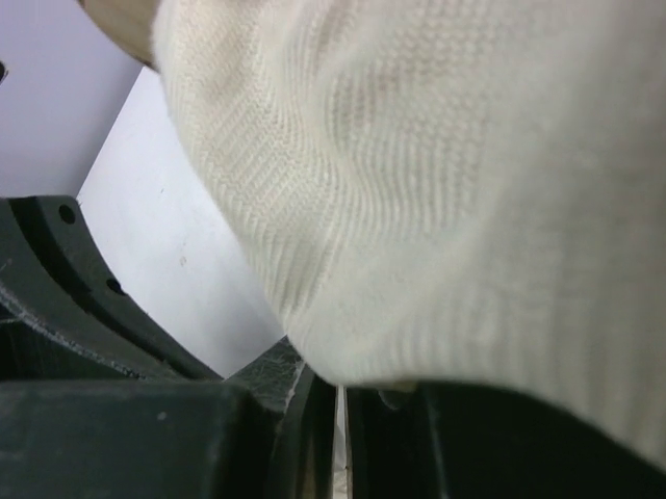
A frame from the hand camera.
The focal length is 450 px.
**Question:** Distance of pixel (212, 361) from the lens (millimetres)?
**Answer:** 262 mm

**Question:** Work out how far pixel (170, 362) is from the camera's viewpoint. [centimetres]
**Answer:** 15.6 cm

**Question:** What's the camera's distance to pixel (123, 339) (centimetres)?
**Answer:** 15.2 cm

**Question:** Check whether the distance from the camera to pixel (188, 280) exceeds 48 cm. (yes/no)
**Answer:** no

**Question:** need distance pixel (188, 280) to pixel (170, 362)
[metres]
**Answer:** 0.157 m

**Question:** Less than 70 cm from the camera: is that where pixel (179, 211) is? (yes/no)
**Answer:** yes

